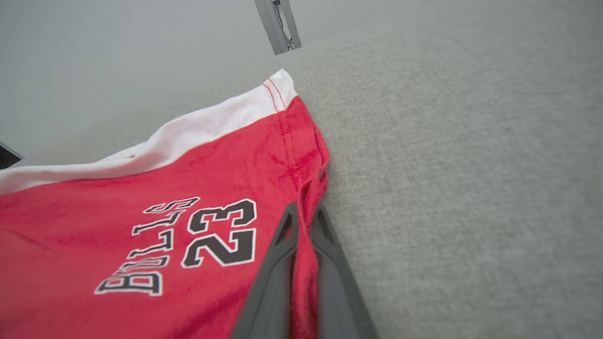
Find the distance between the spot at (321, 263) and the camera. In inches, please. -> 2.8 in
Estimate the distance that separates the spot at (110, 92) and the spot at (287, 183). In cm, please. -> 74.5 cm
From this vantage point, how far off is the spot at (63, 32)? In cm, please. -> 49.4 cm
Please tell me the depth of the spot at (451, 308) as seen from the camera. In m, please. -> 0.070 m
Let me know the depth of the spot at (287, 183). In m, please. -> 0.108 m
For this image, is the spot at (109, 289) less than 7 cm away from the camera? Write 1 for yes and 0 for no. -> 0
